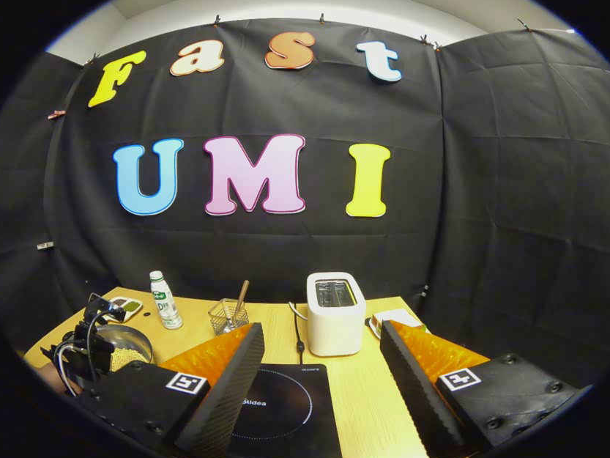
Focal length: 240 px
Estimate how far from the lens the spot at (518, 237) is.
55.9 cm
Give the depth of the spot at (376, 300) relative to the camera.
74.9 cm
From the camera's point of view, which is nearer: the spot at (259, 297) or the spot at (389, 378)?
the spot at (389, 378)
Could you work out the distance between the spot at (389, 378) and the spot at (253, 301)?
64.3 cm
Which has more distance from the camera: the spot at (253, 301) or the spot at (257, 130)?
the spot at (253, 301)
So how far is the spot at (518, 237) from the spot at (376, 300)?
57.5 cm
